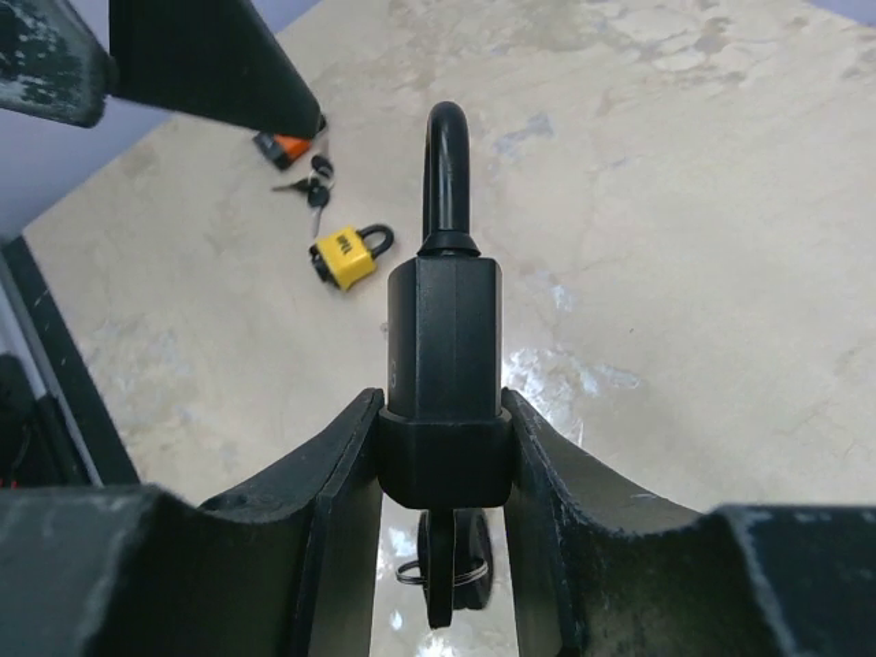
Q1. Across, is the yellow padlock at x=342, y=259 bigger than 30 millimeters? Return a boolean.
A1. true

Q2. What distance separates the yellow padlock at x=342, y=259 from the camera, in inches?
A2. 17.2 inches, roughly.

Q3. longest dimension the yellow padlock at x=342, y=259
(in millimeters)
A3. About 71 millimeters, I think.

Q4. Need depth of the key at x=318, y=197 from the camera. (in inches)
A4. I'd estimate 19.8 inches.

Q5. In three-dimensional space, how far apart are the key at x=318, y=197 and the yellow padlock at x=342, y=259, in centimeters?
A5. My estimate is 10.0 centimeters.

